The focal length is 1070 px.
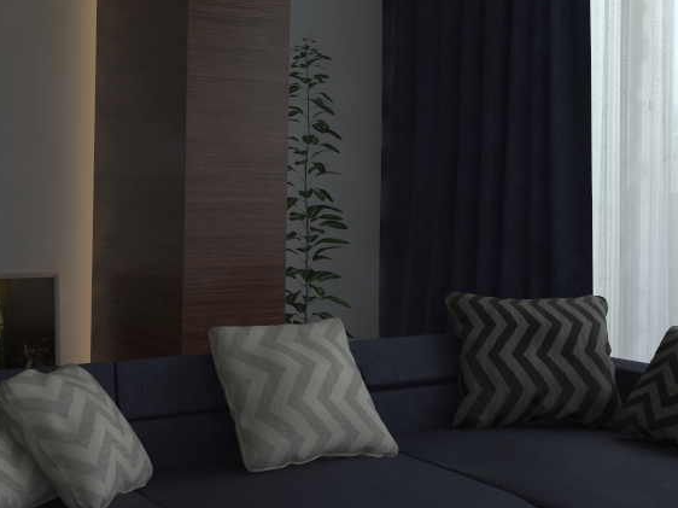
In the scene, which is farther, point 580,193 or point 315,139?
point 315,139

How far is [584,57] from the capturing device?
457 cm

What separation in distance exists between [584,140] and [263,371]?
7.00 feet

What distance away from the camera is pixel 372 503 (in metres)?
2.73

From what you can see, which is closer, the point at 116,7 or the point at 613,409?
the point at 613,409

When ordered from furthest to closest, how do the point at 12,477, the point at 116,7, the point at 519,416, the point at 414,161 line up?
1. the point at 414,161
2. the point at 116,7
3. the point at 519,416
4. the point at 12,477

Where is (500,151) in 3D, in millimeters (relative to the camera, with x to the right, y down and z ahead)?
(774, -492, 5066)

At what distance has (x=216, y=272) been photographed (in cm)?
427

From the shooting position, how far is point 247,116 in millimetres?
4304

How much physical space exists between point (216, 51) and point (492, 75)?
1468 mm

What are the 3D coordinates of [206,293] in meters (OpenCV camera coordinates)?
(-0.52, 0.15, 4.26)

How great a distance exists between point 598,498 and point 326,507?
704 millimetres

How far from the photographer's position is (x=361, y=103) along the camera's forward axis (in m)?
5.82

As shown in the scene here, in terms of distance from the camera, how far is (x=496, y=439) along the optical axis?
335 centimetres

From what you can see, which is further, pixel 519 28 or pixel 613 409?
pixel 519 28

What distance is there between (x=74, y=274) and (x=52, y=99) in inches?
32.8

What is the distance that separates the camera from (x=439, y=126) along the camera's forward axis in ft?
17.7

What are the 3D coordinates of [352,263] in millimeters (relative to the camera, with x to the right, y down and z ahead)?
(78, 51, 5854)

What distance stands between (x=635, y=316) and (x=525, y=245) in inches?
26.9

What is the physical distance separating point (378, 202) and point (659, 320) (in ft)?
6.54

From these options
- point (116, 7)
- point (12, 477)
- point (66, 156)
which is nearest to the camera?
point (12, 477)

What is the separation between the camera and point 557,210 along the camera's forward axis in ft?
15.4

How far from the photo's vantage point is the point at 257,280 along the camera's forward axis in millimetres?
4373
